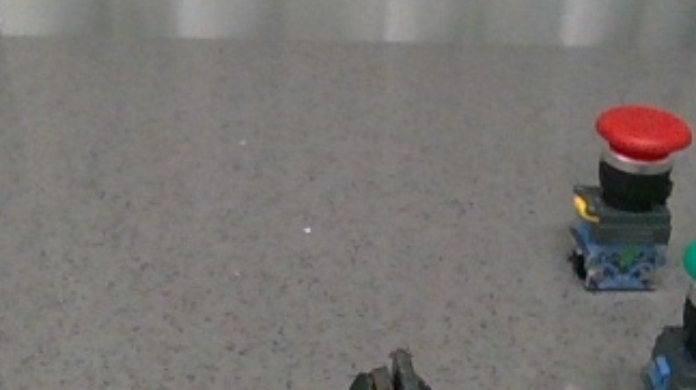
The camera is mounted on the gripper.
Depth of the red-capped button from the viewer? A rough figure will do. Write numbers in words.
fourteen inches
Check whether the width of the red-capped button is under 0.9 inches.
no
